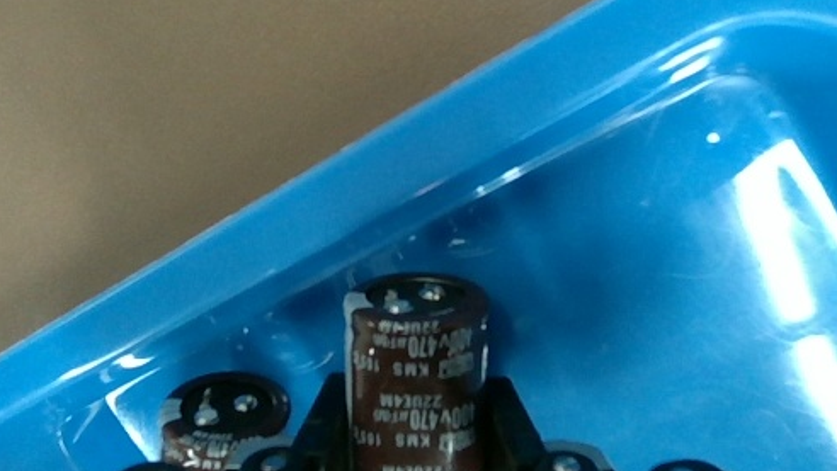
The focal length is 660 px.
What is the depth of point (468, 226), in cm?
15.2
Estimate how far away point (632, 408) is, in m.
0.156
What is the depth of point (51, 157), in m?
0.172
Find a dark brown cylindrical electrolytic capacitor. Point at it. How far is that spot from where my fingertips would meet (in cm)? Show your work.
Where the fingertips would meet: at (421, 435), depth ≈ 16.4 cm
Dark brown cylindrical electrolytic capacitor: at (417, 327), depth ≈ 12.8 cm
Forward = object depth - fingertip depth = 12.8 - 16.4 = -3.6 cm
Right of the fingertips ≈ 0.2 cm
Down from the fingertips ≈ -3.5 cm
Distance = sqrt(forward^2 + right^2 + down^2) = sqrt((-3.6)^2 + 0.2^2 + (-3.5)^2) = 5.0 cm
